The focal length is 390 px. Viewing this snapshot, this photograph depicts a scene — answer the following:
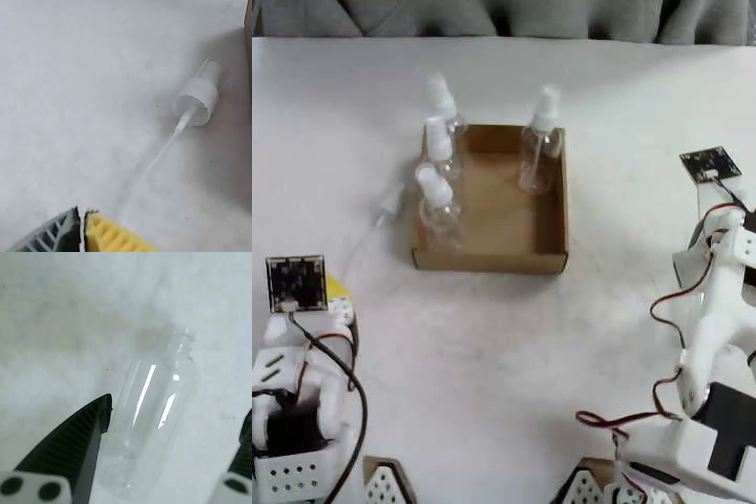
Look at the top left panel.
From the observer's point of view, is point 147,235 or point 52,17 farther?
point 52,17

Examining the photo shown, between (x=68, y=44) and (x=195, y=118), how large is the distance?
10.9cm

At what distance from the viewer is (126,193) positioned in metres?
0.208

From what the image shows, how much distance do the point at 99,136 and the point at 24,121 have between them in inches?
1.94

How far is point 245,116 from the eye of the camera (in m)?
0.235

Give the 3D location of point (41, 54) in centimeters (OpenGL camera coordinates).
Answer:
(-5.9, 5.0, -27.6)

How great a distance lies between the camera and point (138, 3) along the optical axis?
0.303m

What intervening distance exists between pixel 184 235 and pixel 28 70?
15.1 centimetres

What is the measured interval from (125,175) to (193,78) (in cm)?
7.3

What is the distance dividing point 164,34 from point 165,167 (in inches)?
4.24

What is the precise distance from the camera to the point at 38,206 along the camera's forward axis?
206 mm

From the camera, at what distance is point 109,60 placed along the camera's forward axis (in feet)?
0.882

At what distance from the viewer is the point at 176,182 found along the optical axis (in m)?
0.211

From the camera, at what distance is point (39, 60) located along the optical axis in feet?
0.893

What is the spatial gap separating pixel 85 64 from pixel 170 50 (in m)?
0.059

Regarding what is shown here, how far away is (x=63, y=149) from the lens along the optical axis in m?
0.227

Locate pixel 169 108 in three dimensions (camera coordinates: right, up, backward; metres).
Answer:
(0.026, 0.011, -0.241)

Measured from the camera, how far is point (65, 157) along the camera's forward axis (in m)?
0.224

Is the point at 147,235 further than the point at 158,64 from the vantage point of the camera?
No

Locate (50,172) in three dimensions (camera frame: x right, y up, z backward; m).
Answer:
(-0.042, -0.026, -0.218)
